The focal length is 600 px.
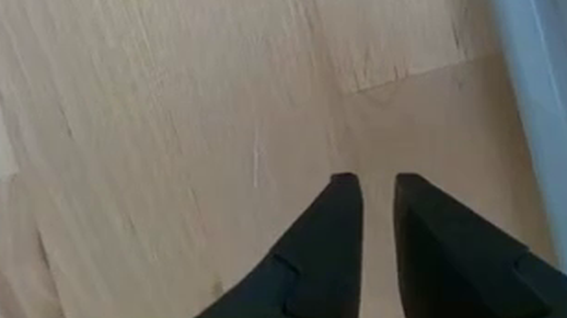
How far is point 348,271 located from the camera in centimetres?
7.1

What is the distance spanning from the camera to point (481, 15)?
15.1 centimetres

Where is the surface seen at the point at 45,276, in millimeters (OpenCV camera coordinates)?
(-66, 32, 174)

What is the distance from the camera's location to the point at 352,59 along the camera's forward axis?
15.6 cm

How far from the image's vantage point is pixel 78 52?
0.537 ft

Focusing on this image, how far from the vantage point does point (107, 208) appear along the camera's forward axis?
6.66 inches

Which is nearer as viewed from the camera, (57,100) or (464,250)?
(464,250)

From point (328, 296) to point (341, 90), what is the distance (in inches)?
3.96

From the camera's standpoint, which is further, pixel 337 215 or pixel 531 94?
pixel 531 94

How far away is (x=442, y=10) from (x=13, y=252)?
0.446 feet

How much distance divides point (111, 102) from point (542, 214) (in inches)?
4.77

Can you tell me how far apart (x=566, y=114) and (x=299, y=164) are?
0.071m

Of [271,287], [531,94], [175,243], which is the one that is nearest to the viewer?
[271,287]

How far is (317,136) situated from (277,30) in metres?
0.031

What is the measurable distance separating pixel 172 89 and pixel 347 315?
110mm

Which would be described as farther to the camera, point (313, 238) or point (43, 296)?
point (43, 296)

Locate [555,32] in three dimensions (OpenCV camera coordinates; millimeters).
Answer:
(70, -32, 143)

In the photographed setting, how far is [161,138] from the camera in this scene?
165mm

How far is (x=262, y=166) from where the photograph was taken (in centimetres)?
16.3

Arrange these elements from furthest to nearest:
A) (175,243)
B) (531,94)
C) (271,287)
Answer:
(175,243), (531,94), (271,287)

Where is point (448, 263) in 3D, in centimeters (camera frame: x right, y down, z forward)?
(2.1, 1.3, 7.5)

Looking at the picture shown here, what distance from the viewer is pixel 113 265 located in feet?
0.562

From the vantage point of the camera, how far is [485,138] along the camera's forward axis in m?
0.155
